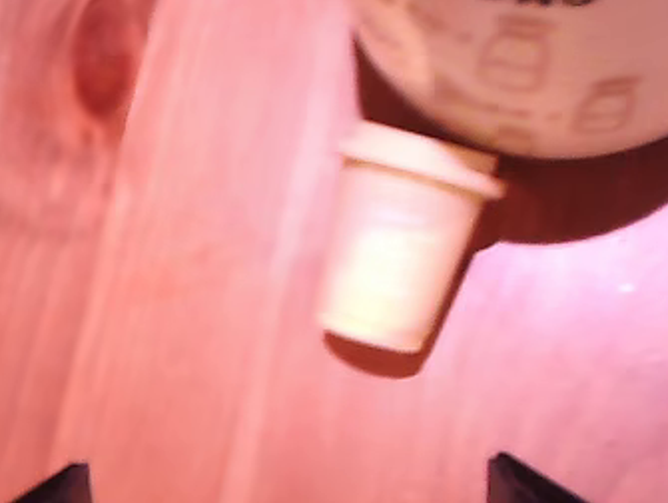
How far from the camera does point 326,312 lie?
193 millimetres

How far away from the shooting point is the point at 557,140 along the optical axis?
18.2cm

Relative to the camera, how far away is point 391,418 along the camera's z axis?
20.7 cm

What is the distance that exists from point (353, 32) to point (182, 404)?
0.330 feet

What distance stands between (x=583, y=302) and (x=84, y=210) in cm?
12.5

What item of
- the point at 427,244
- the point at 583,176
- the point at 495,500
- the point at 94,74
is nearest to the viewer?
the point at 495,500

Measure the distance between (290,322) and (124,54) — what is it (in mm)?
87

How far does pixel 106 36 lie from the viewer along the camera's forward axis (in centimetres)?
24.2

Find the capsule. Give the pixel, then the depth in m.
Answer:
(403, 238), 0.185 m

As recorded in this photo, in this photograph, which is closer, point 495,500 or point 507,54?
point 495,500

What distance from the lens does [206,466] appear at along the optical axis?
0.214 m

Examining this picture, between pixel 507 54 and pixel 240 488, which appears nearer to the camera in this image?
pixel 507 54

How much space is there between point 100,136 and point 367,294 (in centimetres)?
9.3

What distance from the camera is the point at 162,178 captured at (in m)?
0.231

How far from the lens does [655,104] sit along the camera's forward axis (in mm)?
171

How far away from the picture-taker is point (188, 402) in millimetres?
218

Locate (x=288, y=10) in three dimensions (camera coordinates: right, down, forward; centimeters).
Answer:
(-1.2, -6.1, 23.2)

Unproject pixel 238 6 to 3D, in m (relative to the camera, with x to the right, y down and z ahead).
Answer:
(-0.025, -0.063, 0.236)
